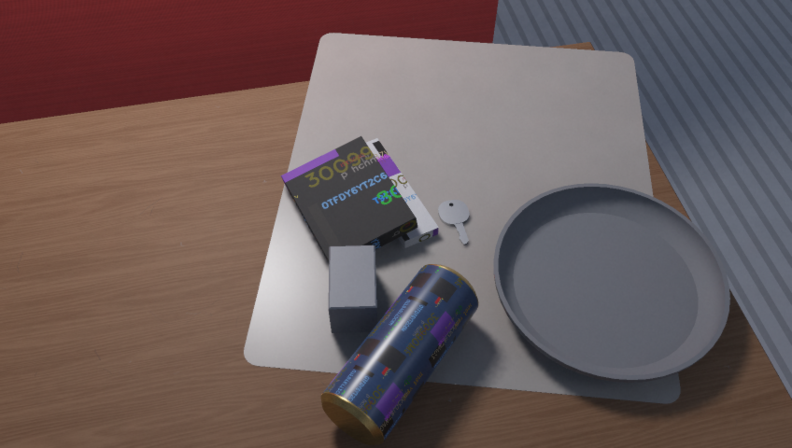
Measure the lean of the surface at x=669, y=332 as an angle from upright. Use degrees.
90

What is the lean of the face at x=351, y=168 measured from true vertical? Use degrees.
81

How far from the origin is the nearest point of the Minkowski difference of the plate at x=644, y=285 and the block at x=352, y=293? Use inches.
4

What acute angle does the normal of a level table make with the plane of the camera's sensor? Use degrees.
53

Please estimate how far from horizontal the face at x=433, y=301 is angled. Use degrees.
9

